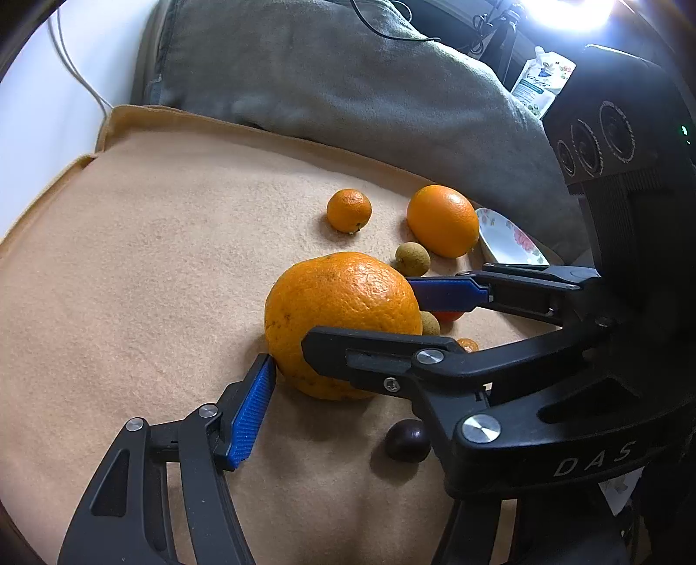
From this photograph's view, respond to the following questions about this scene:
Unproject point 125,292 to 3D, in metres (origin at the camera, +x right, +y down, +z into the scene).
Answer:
(-0.142, 0.002, 0.133)

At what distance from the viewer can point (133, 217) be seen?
6.52 inches

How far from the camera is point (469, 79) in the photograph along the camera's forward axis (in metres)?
0.217

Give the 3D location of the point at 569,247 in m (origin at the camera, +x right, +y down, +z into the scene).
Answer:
(0.478, -0.089, 0.412)

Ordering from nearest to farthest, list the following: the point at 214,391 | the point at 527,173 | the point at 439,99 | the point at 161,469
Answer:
the point at 161,469, the point at 214,391, the point at 439,99, the point at 527,173

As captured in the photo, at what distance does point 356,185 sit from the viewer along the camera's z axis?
11.53 inches

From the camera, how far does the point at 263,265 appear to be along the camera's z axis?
0.187 metres

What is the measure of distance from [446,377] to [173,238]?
20.0cm

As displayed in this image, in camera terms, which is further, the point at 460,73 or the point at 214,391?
the point at 460,73

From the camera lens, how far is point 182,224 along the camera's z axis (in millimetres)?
182

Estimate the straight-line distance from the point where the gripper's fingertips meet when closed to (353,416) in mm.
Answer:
39

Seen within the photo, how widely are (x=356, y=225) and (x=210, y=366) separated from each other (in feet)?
0.498

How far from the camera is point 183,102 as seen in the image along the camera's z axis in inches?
9.06

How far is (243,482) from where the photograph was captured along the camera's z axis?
0.101 meters

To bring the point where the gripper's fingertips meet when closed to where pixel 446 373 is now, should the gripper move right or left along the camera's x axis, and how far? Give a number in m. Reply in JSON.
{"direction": "right", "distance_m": 0.026}

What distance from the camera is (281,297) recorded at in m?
0.108

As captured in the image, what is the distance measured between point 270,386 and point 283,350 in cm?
1.9

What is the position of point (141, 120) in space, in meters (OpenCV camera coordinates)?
(-0.242, -0.204, 0.203)

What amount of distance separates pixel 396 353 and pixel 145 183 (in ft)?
0.858

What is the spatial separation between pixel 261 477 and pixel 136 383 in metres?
0.084

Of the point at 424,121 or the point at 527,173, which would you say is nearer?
the point at 424,121

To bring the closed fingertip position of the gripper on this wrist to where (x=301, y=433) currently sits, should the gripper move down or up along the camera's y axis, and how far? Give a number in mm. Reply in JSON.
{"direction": "down", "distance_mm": 41}

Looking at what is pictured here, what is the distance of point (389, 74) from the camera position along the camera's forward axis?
22.1 centimetres

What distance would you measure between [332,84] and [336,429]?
0.313 m

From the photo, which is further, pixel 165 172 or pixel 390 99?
pixel 390 99

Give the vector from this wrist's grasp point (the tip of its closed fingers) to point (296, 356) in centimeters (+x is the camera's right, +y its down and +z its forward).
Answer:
(-1.8, -0.8, -2.7)

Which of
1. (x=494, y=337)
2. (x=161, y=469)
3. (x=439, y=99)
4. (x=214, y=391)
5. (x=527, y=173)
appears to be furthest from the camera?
(x=527, y=173)
